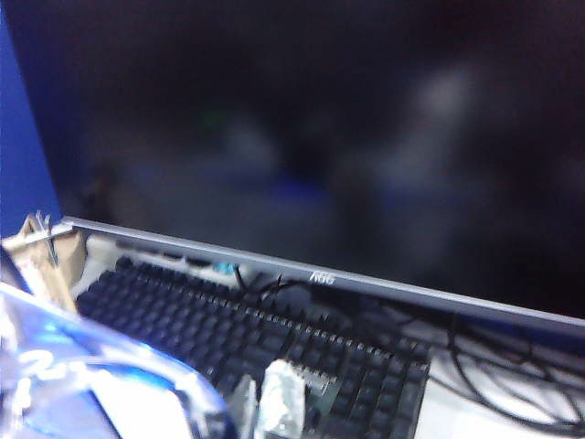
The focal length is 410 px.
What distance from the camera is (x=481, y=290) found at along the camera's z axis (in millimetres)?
359

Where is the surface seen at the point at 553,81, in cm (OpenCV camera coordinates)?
(16.8, -8.9, 27.4)

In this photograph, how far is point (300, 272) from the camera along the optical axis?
0.406 meters

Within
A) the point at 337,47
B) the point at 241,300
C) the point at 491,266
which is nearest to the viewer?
the point at 337,47

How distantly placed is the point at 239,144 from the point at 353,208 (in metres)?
0.115

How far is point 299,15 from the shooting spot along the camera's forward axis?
30.3 cm

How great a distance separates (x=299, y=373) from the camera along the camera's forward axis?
0.423 meters

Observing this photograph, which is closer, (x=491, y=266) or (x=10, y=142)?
(x=491, y=266)

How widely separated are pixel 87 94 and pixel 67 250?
29.9cm

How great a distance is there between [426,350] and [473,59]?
28.5cm

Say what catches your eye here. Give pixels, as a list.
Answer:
- clear curved wall (100, 385)

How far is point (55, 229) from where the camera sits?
45.4 cm

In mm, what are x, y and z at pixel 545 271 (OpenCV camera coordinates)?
(198, 42, 334)

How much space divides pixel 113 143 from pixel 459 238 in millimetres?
332

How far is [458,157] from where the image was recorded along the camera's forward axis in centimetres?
31.5

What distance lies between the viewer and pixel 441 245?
0.352m

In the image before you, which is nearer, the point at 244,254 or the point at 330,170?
the point at 330,170

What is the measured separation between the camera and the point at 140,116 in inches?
15.15
